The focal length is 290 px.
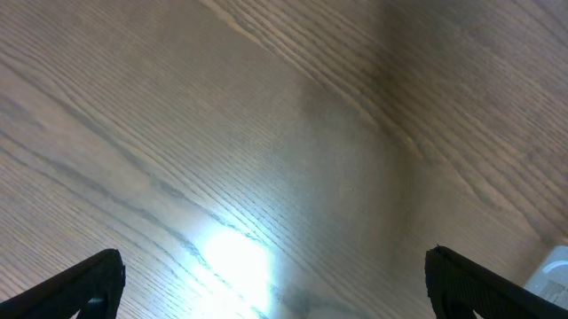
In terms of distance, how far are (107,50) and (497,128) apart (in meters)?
0.451

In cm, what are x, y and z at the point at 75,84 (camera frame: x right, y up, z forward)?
(-24.4, 8.8, 33.2)

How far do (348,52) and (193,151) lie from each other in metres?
0.207

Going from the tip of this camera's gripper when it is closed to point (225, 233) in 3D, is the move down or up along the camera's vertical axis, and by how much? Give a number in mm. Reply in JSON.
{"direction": "down", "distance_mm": 51}

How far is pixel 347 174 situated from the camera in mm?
326

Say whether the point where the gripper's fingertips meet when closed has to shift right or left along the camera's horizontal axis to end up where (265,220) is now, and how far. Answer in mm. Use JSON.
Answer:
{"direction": "left", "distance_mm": 22}

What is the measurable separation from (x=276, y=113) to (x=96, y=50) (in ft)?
0.727

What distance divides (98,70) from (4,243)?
23.7 centimetres

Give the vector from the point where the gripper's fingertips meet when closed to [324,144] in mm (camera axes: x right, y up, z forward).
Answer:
(44, 51, 230)

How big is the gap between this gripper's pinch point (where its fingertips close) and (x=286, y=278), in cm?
25.9

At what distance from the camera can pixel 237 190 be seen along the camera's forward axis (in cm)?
33.0

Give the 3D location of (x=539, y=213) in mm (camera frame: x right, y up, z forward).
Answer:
(285, -60, 321)

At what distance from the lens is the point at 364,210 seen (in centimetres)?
32.7

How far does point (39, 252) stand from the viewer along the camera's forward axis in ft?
1.120

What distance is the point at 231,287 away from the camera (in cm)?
33.5

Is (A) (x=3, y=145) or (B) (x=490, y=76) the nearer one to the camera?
(B) (x=490, y=76)

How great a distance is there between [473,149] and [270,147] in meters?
0.228

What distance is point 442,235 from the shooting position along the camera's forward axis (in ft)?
1.067

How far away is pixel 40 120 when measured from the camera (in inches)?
13.17

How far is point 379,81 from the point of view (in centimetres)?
32.1

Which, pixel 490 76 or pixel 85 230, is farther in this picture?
pixel 85 230

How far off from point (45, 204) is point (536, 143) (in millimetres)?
570

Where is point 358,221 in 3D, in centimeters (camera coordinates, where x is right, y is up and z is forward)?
(8.3, -6.9, 32.7)

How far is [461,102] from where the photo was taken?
31.9cm

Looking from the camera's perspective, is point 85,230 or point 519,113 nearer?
point 519,113
